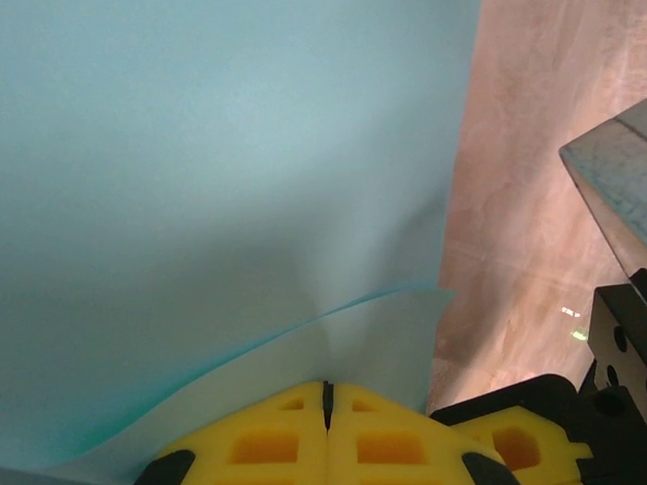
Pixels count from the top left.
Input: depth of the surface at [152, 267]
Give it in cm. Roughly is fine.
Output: 6 cm
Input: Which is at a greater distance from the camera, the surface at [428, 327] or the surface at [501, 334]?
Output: The surface at [501, 334]
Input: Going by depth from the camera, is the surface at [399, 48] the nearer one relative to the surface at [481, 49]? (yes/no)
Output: Yes
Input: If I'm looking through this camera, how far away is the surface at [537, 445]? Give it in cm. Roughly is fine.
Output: 10 cm
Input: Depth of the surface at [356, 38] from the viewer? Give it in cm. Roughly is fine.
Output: 8 cm
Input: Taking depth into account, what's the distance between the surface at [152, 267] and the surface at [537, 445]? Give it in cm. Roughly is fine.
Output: 9 cm
